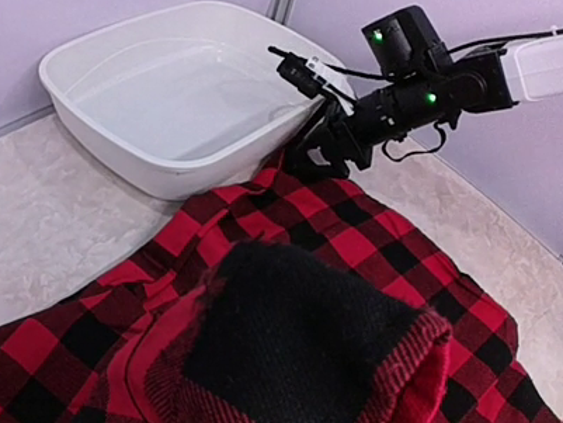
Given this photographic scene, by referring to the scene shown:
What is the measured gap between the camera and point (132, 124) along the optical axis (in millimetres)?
594

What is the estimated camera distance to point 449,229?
62.5 centimetres

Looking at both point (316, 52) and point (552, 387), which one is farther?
point (316, 52)

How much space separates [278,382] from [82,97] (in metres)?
0.598

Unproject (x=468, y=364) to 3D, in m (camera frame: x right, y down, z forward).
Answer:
(0.197, 0.154, 0.475)

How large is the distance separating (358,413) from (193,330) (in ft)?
0.115

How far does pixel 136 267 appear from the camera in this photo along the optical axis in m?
0.443

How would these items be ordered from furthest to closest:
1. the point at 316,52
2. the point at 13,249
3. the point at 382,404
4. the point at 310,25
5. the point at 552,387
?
the point at 310,25
the point at 316,52
the point at 552,387
the point at 13,249
the point at 382,404

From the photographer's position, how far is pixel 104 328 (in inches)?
15.56

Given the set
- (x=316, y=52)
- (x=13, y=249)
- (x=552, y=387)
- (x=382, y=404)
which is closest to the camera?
(x=382, y=404)

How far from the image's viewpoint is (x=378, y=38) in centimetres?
49.4

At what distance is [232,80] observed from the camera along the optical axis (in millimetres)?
711

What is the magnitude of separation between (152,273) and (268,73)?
40.0 cm

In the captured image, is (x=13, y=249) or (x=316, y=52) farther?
(x=316, y=52)

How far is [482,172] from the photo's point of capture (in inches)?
30.48

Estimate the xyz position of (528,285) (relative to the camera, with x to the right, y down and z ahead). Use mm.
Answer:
(329, 91, 598)

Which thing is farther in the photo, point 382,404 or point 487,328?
point 487,328

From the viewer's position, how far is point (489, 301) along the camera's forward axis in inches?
20.95

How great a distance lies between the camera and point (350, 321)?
79 millimetres

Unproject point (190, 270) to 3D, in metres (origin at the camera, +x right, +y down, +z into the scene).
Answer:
(-0.085, 0.055, 0.453)

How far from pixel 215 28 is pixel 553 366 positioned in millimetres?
662

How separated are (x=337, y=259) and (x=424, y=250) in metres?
0.118

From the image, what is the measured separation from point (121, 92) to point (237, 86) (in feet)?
0.555
